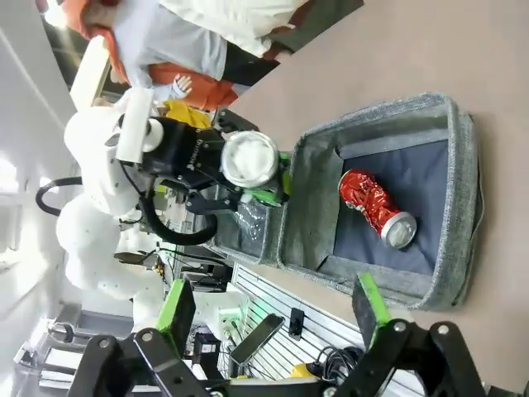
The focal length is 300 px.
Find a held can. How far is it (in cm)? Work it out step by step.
Position in the image: (250, 161)
Edges: (221, 159), (278, 159)
Span in pixels = 278 - 221 = 57 px
Physical span ~ 5.6 cm
Distance from the camera = focal length * physical span / span in pixels = 300 * 5.6 / 57 = 29.5 cm
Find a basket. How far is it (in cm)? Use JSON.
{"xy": [466, 216], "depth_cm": 24.2}
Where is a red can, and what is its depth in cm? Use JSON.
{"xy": [375, 208], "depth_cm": 36.1}
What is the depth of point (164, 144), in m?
0.329
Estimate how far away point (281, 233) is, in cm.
47.2
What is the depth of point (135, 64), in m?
1.101
